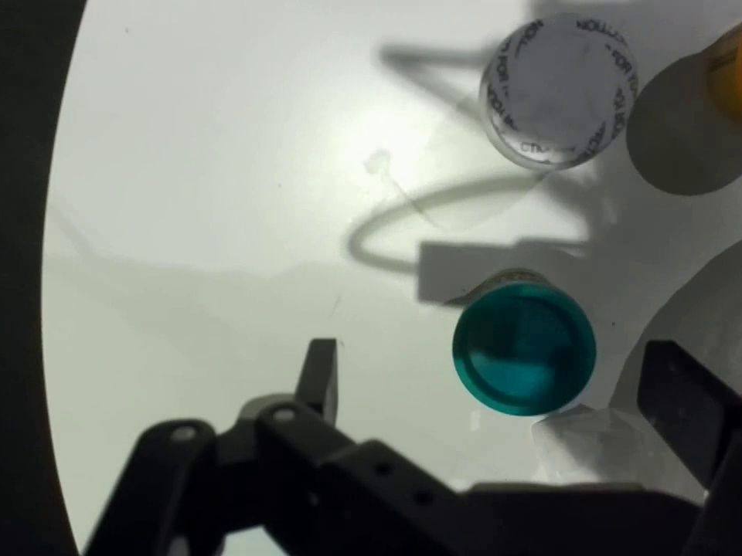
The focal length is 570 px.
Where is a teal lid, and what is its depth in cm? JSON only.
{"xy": [524, 337], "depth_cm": 20.9}
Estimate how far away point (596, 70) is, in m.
0.153
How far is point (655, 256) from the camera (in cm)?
24.4
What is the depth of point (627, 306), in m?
0.251
